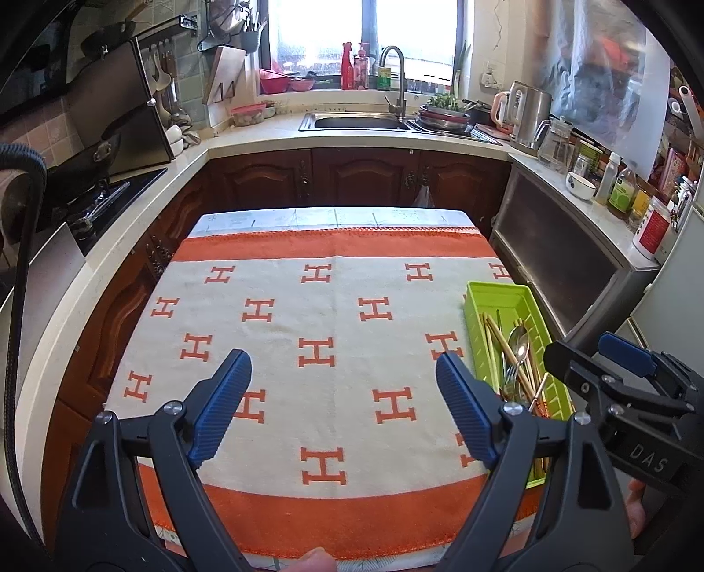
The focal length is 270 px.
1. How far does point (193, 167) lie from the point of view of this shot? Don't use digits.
Six hundred fifty-four millimetres.
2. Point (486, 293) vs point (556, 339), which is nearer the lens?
Point (486, 293).
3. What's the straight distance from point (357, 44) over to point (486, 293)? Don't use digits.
One thousand three hundred twenty-seven millimetres.
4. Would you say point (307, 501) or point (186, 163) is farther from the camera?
Point (186, 163).
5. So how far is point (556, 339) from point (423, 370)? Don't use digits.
Six hundred twenty-one millimetres.
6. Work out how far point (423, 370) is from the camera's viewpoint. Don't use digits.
Three hundred nineteen millimetres.
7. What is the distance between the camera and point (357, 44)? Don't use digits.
Nine hundred seventy-four millimetres.
